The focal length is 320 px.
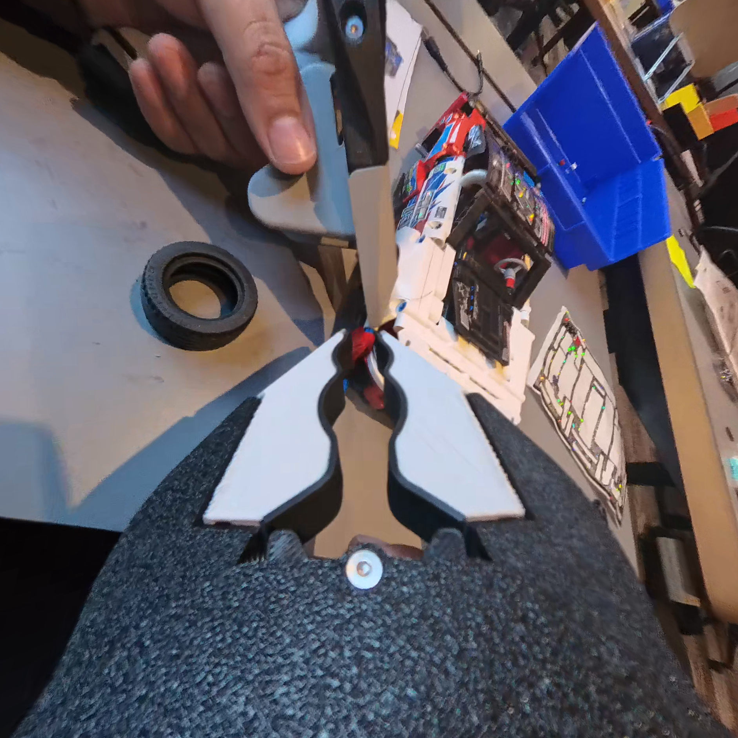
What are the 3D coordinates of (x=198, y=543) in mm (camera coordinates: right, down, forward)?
(-32, 32, 59)

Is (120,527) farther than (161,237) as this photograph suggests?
No

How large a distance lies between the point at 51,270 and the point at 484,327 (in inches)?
7.81

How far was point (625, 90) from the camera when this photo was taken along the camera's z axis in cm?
46.2

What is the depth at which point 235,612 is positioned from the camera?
4.7cm

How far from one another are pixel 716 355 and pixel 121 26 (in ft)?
2.107

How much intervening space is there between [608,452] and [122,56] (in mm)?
475

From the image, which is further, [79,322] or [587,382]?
[587,382]

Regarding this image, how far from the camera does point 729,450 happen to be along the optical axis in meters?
0.338

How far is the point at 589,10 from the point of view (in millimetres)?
1189

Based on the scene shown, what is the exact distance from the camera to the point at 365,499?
0.173 m

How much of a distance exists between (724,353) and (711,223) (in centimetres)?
39.2

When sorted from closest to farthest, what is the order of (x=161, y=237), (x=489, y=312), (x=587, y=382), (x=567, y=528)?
(x=567, y=528) < (x=161, y=237) < (x=489, y=312) < (x=587, y=382)

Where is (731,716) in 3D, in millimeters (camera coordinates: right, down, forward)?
(2216, 2123, 1963)

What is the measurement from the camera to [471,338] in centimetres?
17.4

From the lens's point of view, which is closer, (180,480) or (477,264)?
(180,480)

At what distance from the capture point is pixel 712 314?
413mm

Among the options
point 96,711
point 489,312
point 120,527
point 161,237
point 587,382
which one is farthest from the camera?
point 587,382

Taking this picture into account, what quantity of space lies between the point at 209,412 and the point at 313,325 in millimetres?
72

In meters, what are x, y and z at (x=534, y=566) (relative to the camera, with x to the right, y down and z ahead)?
(0.029, 0.035, 0.056)

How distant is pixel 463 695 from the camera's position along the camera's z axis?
0.040 m

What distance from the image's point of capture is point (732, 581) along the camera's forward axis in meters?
0.280

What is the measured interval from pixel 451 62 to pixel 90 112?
0.405 meters
